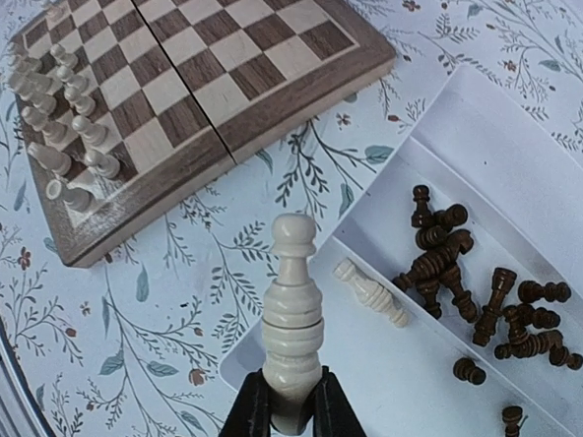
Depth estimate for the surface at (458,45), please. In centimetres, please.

about 24.5 centimetres

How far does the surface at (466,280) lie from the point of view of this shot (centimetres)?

about 20.8 centimetres

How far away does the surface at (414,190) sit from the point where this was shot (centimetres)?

about 21.3 centimetres

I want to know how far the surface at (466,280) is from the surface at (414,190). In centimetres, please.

about 7.3 centimetres

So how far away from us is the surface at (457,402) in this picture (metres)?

about 0.193 metres

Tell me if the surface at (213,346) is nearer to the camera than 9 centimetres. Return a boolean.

false

